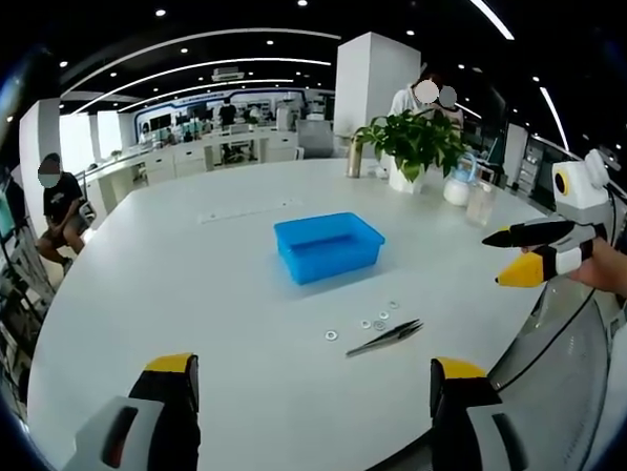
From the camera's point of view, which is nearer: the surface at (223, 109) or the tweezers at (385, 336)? That would be the tweezers at (385, 336).
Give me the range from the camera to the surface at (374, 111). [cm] I'd estimate 262.0 centimetres.
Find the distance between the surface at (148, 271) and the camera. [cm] It's about 35.0 centimetres away.
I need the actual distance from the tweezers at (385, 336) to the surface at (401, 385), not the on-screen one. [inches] 2.8 inches
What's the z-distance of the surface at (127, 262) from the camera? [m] Approximately 0.368 metres.
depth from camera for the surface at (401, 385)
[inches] Somewhere near 7.8 inches.
